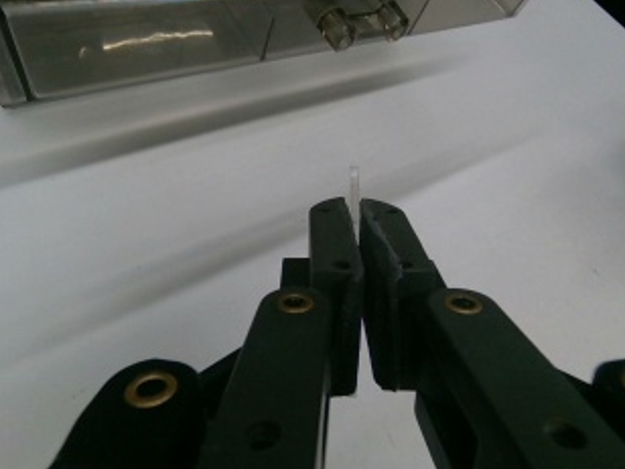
**How far is the point at (483, 338) from me, looking through this camera?**
approximately 6.6 cm

**What distance is the point at (352, 230) from the camera at?**
approximately 9.8 cm

**Tell me the distance between the camera and the point at (246, 120).**
approximately 22.9 cm

**Is the distance from the camera to the point at (112, 118) greater than the distance to the point at (563, 23)? (yes/no)**
no

**Is the point at (335, 336) more than 11 cm from where the picture was taken? (yes/no)**
no

